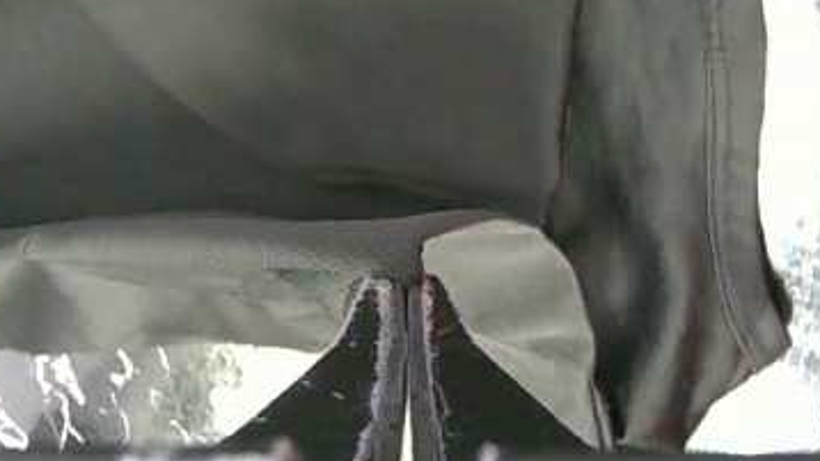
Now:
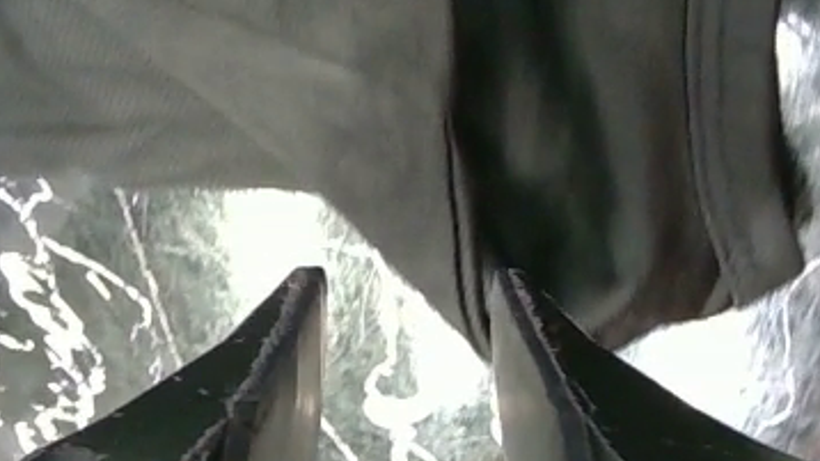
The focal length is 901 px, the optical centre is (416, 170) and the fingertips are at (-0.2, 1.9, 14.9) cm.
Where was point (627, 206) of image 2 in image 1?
[677, 314]
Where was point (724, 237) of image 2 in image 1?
[742, 332]
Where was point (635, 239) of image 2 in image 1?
[682, 333]
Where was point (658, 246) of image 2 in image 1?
[697, 337]
